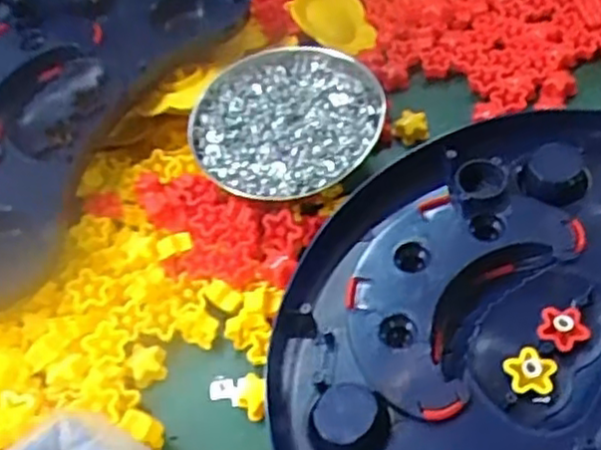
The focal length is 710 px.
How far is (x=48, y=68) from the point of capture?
524 mm

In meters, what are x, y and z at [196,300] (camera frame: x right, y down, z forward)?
(-0.065, 0.047, 0.446)

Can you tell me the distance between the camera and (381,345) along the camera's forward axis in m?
0.393

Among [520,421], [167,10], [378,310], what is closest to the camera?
[520,421]

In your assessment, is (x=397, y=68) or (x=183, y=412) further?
(x=397, y=68)

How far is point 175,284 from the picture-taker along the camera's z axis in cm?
44.9

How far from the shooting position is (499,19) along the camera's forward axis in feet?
1.949

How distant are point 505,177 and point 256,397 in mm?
205

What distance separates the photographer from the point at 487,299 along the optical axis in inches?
16.40

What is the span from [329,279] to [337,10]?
272 millimetres

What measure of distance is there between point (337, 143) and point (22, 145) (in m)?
0.216

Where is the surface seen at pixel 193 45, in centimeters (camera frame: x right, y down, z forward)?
(-8.1, -13.7, 54.3)

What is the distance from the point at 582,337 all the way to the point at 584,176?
10.4 cm

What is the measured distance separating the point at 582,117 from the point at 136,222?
0.296 m

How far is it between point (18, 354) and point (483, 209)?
28.8 centimetres

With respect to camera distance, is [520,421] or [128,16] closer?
[520,421]

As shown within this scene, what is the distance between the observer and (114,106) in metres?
0.517

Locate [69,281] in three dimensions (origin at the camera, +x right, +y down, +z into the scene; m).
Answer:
(-0.145, 0.035, 0.449)

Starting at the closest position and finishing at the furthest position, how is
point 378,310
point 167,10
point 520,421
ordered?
point 520,421
point 378,310
point 167,10

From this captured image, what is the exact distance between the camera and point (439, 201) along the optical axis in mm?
444

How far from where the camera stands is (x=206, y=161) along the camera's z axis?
1.517 feet

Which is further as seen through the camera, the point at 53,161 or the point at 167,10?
the point at 167,10

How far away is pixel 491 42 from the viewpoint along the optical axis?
1.875 ft
